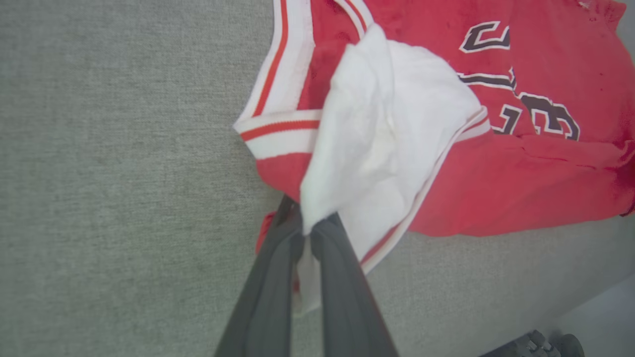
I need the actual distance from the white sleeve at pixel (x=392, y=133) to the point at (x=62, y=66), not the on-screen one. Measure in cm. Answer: 16.7
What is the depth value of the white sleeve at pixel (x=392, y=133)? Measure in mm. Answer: 113
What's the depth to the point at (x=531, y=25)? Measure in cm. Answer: 21.6
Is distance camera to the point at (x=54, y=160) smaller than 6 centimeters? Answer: No
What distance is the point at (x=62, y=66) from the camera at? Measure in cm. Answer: 11.6
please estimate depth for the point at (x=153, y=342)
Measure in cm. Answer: 11.3
